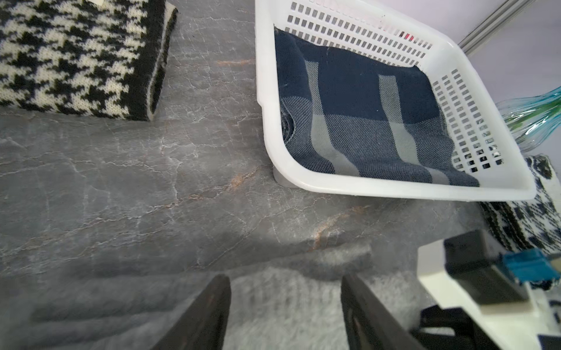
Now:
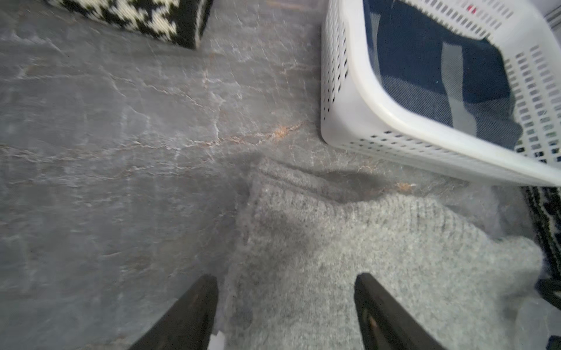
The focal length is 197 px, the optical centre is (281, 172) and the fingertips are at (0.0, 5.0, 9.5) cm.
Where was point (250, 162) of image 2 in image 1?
[209, 215]
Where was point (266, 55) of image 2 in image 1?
[218, 112]
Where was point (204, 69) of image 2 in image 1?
[160, 136]
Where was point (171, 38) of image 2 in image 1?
[125, 118]
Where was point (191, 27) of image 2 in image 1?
[142, 107]
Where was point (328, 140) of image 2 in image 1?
[280, 183]
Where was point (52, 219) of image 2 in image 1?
[18, 309]
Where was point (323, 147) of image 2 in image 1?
[278, 187]
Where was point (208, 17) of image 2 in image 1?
[160, 91]
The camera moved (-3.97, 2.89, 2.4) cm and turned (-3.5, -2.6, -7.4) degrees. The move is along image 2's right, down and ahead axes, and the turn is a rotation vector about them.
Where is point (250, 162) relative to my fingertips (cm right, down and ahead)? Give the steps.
Match in image 1: (209, 215)
Lens distortion: small
Corrected for the turn = (209, 215) rotated by (3.5, 2.6, 7.4) degrees = (216, 193)
Parallax in x = 216 − 250 = -34 px
Pixels from centre = 216 − 281 = -65 px
Depth = (focal length × move right − pixels from centre × move ahead) / parallax = (197 × (-3.97) − (-65) × 2.4) / (-34) = (-782.09 − (-156)) / (-34) = -626.09 / (-34) = 18.4 cm
Right of the camera = (x − centre x) × depth / focal length = (250 − 281) × 18.4 / 197 = -2.9 cm
Down from the camera = (y − centre y) × depth / focal length = (162 − 172) × 18.4 / 197 = -0.9 cm
Offset = (right, down, depth) − fingertips = (-2.9, -0.9, 18.4) − (0.0, 5.0, 9.5) = (-2.9, -5.9, 8.9) cm
Would the fingertips close on that exact spot? no
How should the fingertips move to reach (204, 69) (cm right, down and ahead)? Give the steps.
Match in image 1: (160, 136)
Lens distortion: small, but non-square pixels can throw off triangulation
Depth ≈ 19.1 cm
Right of the camera ≈ -7.5 cm
Down from the camera ≈ -9.4 cm
Offset = (right, down, depth) − fingertips = (-7.5, -9.4, 19.1) − (0.0, 5.0, 9.5) = (-7.5, -14.4, 9.6) cm
Would the fingertips close on that exact spot? no
